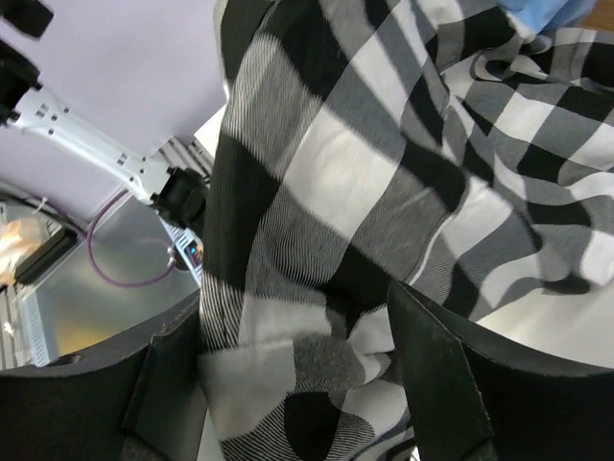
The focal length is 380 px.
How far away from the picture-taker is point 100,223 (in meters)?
0.849

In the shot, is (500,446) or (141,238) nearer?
(500,446)

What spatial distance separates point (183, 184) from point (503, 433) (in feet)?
1.873

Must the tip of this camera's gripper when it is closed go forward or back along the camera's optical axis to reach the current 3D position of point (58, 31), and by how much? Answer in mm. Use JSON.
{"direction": "forward", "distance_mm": 485}

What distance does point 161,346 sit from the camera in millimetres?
82

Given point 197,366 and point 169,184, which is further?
point 169,184

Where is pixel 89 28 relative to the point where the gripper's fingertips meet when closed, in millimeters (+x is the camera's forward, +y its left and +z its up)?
(509, 391, 385)

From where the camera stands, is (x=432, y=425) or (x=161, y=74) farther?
(x=161, y=74)

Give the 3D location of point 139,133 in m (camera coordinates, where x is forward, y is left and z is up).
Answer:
(0.825, 0.379, 0.224)

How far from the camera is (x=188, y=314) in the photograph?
0.102 meters

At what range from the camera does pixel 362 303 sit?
155mm

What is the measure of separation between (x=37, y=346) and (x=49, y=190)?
1.056 ft

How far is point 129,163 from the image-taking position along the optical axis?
52.9 cm

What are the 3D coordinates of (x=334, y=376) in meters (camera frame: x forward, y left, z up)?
(0.132, -0.008, -0.050)

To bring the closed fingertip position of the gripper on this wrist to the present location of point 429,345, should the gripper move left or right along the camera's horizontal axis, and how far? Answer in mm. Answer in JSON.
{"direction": "right", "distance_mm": 32}

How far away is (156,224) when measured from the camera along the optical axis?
2.507 feet

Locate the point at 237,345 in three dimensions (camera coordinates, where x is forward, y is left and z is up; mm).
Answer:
(106, 21, -31)

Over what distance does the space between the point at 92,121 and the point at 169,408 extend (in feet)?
2.723

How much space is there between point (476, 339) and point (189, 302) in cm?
8.0

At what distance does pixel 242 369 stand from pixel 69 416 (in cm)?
5.6

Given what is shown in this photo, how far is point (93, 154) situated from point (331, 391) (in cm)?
50.4

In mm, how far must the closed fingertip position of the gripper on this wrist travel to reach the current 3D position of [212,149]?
710

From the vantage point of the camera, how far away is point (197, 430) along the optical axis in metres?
0.104

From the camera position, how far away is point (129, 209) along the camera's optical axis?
0.824 metres

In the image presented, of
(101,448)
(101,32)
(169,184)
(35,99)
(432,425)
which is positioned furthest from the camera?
(101,32)

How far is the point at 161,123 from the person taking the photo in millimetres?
842

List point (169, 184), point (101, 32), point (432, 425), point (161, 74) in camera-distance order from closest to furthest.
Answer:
point (432, 425) < point (169, 184) < point (101, 32) < point (161, 74)
